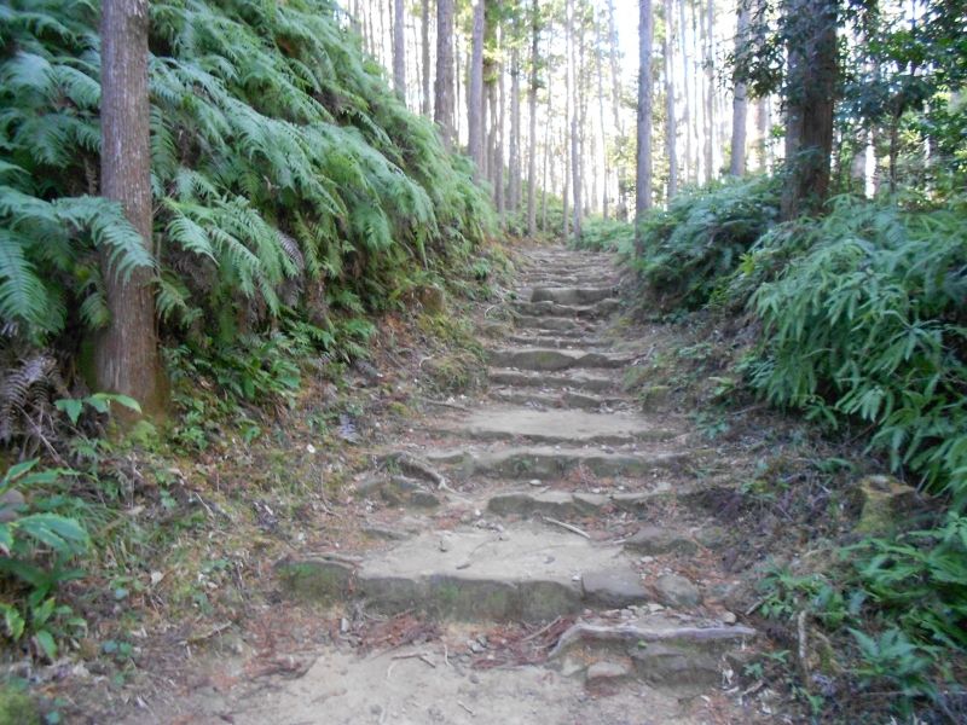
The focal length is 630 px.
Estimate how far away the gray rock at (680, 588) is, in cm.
364.1
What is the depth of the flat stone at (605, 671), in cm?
316.2
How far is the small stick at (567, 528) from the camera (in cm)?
448.4
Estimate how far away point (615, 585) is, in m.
3.67
